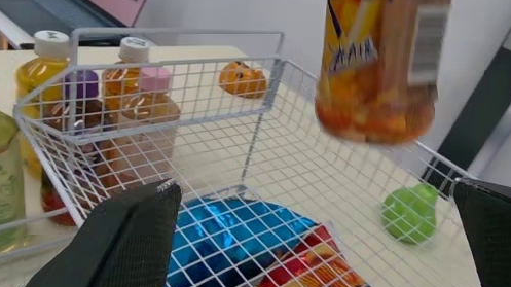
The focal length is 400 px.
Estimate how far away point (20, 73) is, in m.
0.39
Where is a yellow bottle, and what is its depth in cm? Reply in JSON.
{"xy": [52, 44], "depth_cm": 38.3}
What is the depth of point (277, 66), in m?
0.37
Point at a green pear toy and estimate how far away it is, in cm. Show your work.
Pixel: (408, 208)
Opposite edges: (408, 243), (410, 188)
Span in the image = sqrt((410 - 408)**2 + (243 - 188)**2) = 55 px
Real span ~ 7.5 cm
Depth = focal length * real span / span in the image = 400 * 7.5 / 55 = 54.5 cm
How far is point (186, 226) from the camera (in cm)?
31.1
